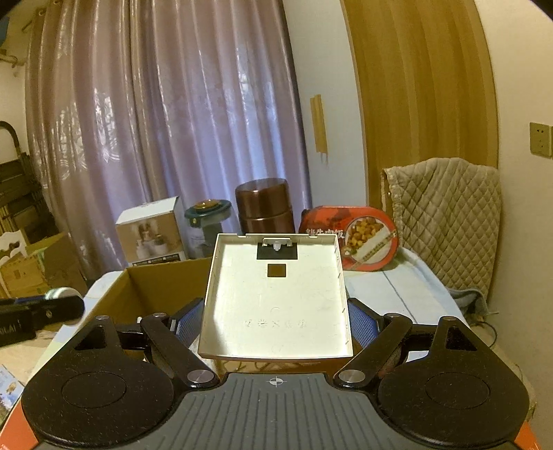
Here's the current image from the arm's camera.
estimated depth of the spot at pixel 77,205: 132.6 centimetres
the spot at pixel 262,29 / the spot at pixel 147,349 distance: 151.5 centimetres
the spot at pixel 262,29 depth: 104.7 centimetres
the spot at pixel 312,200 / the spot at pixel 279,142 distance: 36.8 centimetres
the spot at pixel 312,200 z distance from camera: 140.2 centimetres
